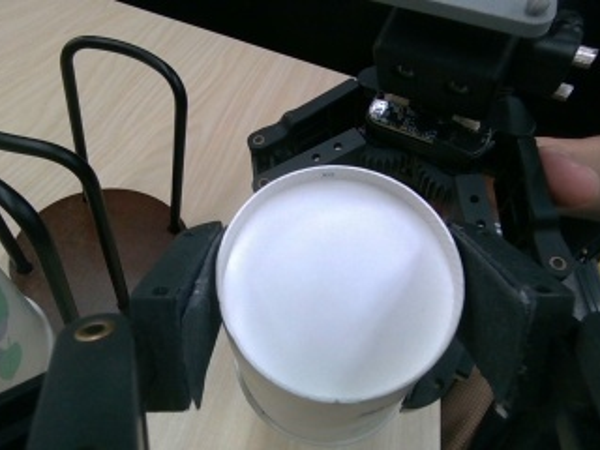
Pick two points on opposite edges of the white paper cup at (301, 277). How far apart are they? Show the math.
Real size ≈ 4.7 cm
Edges: (232, 223), (424, 373)
Apparent size = √((424 − 232)² + (373 − 223)²) = 244 px
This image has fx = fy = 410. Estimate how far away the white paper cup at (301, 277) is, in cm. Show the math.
Distance from the camera = focal length × real size / apparent size = 410 × 4.7 / 244 = 7.9 cm
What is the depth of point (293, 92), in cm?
45.5
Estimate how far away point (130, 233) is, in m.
0.272
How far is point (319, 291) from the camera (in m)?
0.082
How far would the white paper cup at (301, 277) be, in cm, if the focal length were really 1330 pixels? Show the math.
Distance from the camera = focal length × real size / apparent size = 1330 × 4.7 / 244 = 25.6 cm
